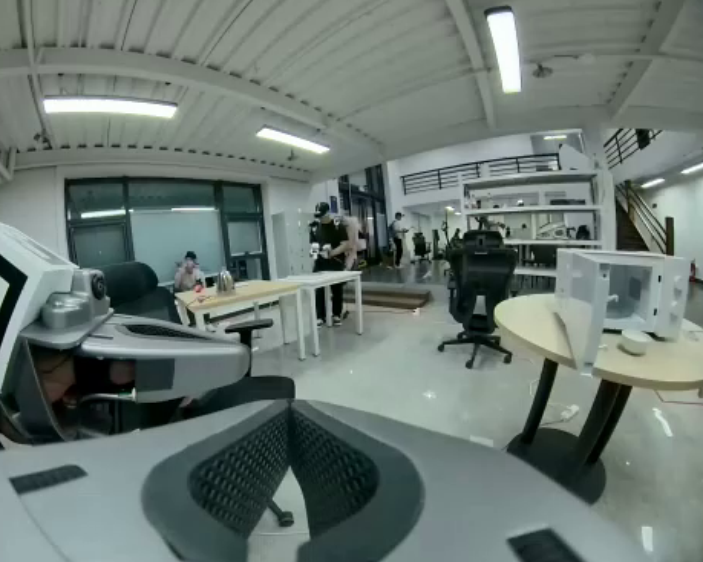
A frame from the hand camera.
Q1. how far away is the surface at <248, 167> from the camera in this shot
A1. 12.6 feet

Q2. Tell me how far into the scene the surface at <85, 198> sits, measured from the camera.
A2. 6.1 feet

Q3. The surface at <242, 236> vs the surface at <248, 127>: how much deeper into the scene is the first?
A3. 4.8 feet

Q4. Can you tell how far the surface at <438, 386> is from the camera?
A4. 5.6 feet

